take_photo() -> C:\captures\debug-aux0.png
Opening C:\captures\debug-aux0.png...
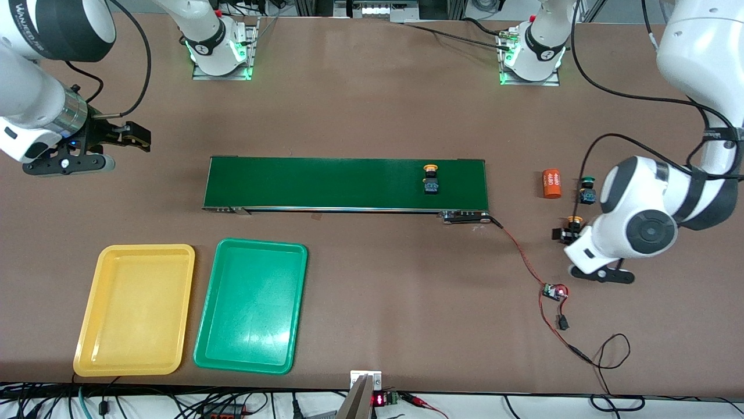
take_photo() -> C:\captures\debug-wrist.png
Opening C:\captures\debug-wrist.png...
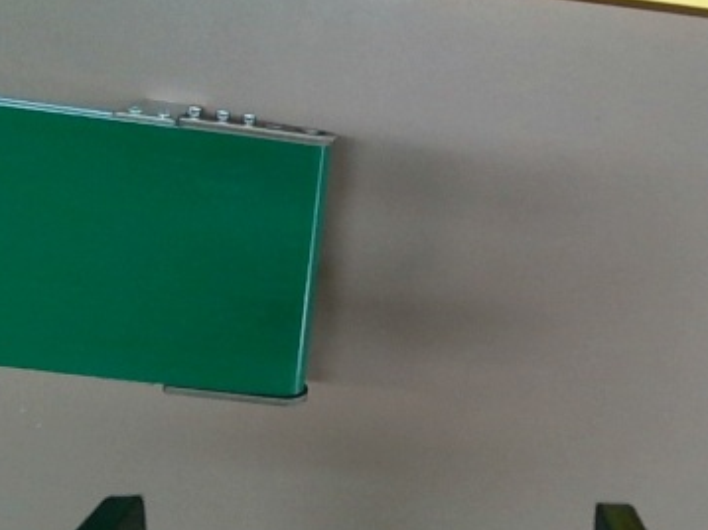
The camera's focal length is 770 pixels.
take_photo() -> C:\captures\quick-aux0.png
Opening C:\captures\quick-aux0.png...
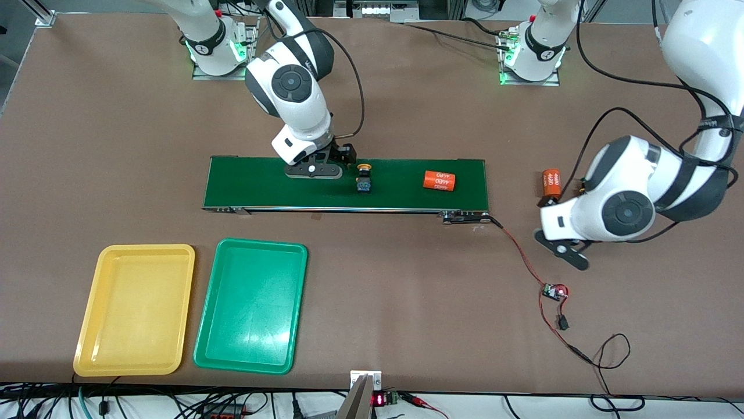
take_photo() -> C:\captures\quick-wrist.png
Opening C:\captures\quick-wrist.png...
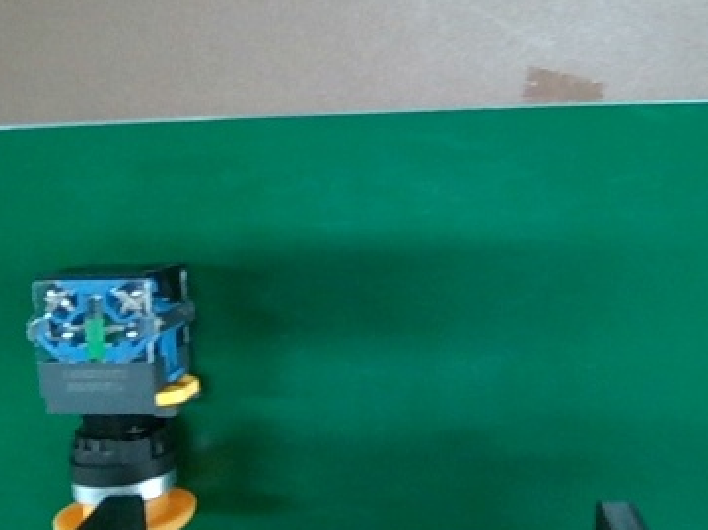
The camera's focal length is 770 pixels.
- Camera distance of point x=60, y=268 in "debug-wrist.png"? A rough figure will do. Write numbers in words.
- Four hundred thirty-four millimetres
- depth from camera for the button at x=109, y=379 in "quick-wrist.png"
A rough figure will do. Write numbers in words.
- Two hundred eighteen millimetres
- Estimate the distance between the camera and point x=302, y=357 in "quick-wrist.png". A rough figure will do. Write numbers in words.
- Two hundred thirty-three millimetres
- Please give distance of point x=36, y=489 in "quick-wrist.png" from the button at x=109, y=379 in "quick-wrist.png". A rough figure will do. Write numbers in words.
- Sixty-four millimetres
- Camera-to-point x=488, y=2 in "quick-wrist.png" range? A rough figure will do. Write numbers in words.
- Two hundred seventy-three millimetres
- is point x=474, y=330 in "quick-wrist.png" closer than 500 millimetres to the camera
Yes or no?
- Yes
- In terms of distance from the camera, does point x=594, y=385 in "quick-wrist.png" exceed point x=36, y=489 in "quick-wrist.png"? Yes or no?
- No
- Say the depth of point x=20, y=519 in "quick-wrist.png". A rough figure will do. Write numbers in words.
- Two hundred fifty-seven millimetres
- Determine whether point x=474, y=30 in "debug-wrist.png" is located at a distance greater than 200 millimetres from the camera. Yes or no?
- Yes
